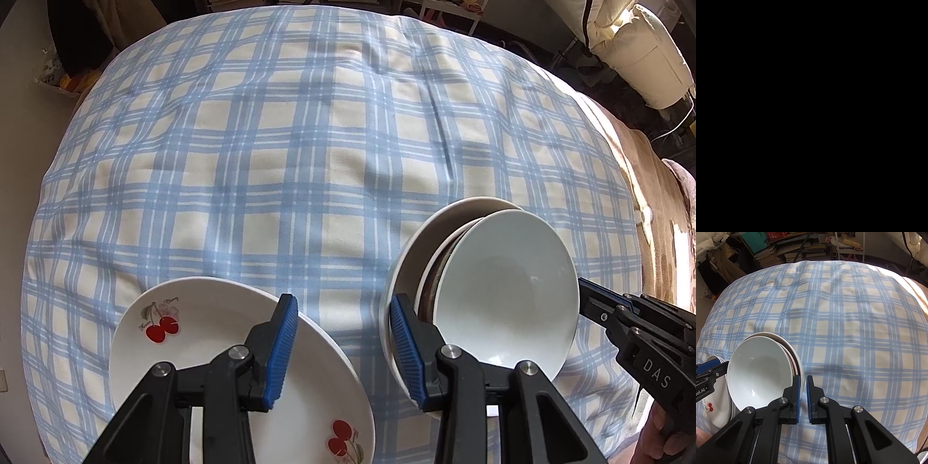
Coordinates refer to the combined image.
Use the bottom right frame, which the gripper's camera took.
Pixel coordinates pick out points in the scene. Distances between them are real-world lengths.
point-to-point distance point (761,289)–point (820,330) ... 9.1 inches
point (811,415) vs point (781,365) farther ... point (781,365)
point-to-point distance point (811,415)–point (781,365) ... 3.1 inches
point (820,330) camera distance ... 7.6 inches
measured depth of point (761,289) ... 10.6 inches
